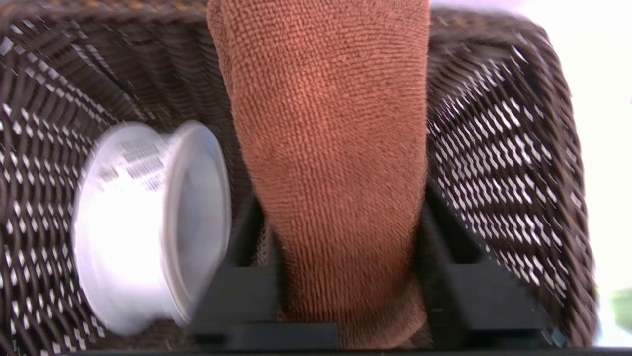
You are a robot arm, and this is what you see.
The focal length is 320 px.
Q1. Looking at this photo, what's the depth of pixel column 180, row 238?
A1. 0.156 m

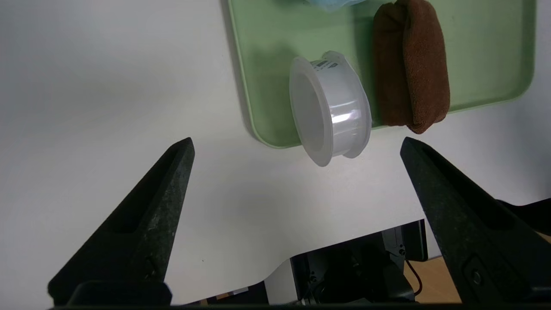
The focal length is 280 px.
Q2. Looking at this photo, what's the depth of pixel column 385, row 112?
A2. 0.316 m

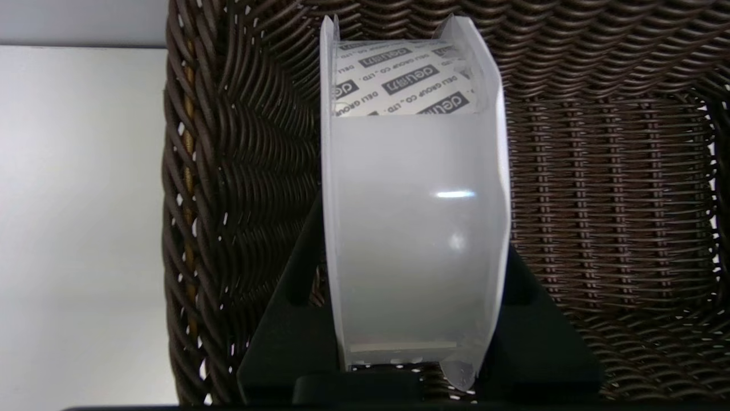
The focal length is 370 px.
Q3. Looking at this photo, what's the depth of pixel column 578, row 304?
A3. 0.221 m

